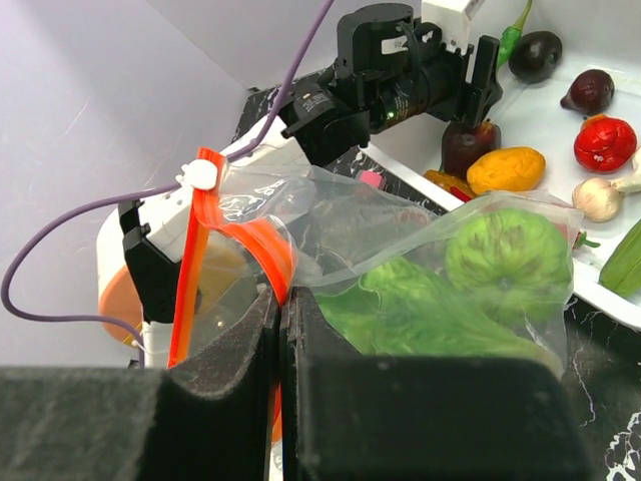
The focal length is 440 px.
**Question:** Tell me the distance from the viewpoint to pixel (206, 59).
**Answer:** approx. 107.3 centimeters

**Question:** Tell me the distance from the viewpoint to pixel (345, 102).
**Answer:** approx. 43.3 centimeters

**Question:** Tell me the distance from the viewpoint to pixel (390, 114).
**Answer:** approx. 45.1 centimeters

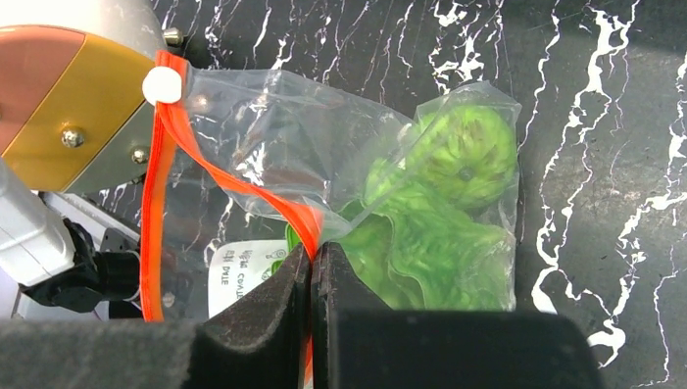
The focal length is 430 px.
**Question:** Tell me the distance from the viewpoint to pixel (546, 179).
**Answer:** approx. 32.6 centimeters

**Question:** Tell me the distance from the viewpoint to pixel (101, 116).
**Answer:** approx. 43.6 centimeters

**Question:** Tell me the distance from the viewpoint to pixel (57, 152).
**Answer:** approx. 45.0 centimeters

